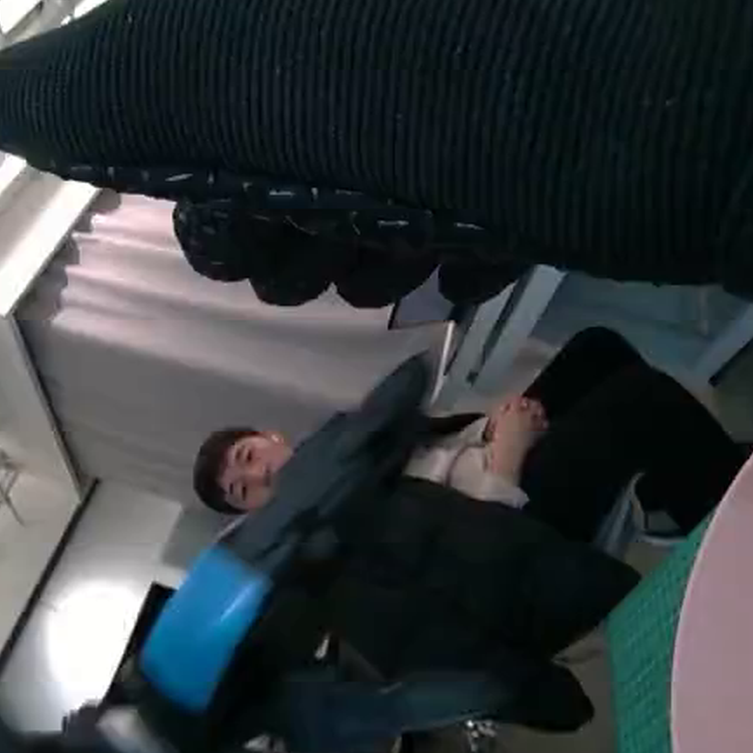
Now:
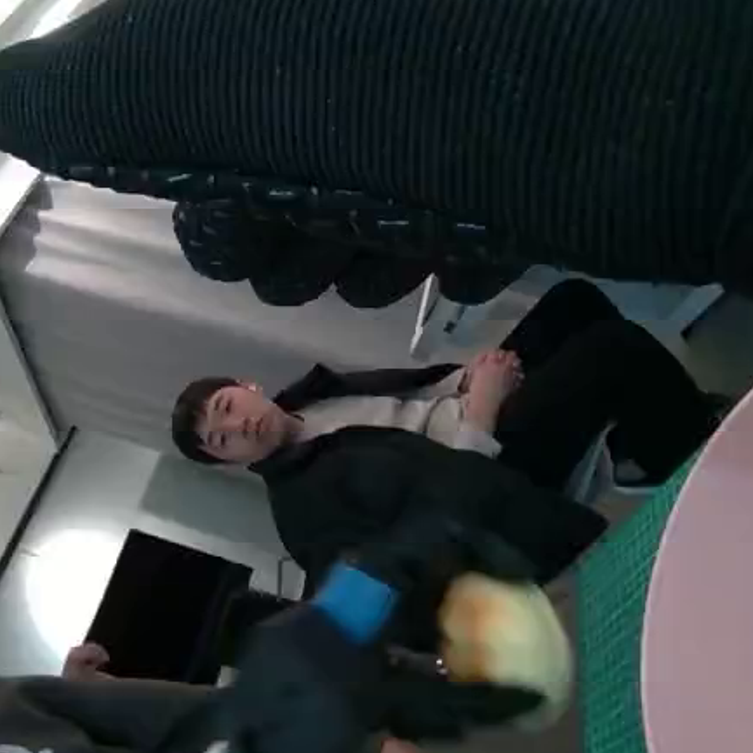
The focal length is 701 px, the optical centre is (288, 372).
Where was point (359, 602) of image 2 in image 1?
moved
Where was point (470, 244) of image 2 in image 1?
on the gripper
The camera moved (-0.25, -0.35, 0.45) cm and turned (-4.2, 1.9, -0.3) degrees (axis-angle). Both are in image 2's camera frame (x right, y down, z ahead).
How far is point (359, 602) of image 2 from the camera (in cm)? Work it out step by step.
In image 1: it moved, so can't triangulate
Depth by eye ≈ 29.2 cm
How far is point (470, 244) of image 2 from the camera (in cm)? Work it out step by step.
In image 1: it moves with the camera, so can't triangulate
Depth by eye ≈ 7.9 cm
